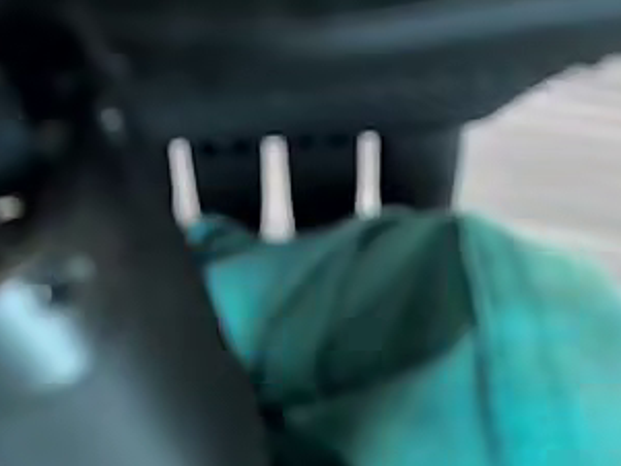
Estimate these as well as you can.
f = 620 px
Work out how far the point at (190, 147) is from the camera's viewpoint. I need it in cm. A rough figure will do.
Approximately 9 cm.
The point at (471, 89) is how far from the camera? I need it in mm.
Its depth is about 63 mm.
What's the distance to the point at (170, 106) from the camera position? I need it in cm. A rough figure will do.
Roughly 6 cm.
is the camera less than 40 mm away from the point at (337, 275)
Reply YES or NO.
NO
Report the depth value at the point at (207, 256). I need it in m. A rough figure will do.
I'd estimate 0.09 m.
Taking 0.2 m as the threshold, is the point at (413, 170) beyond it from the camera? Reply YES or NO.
NO
